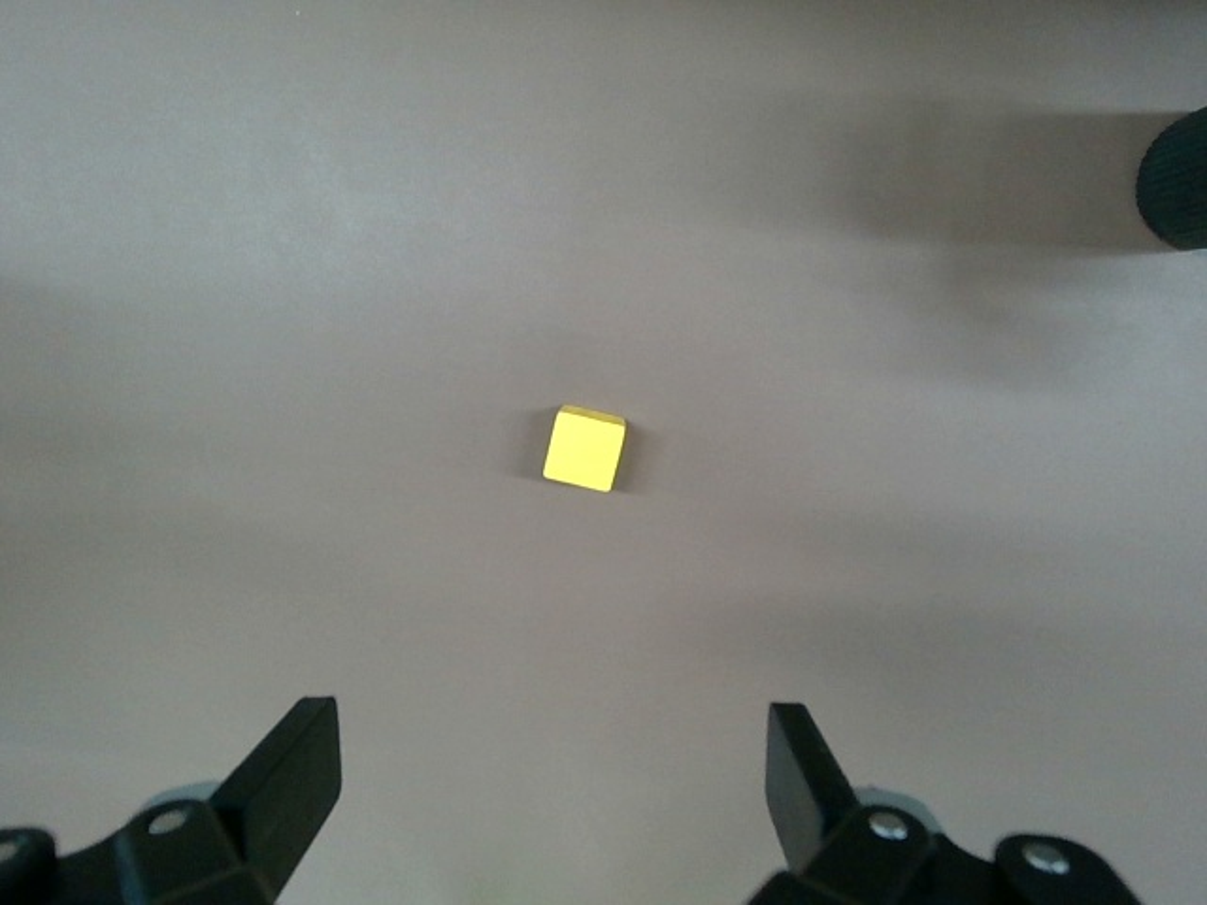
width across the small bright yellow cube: 50 mm
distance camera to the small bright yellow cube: 519 mm
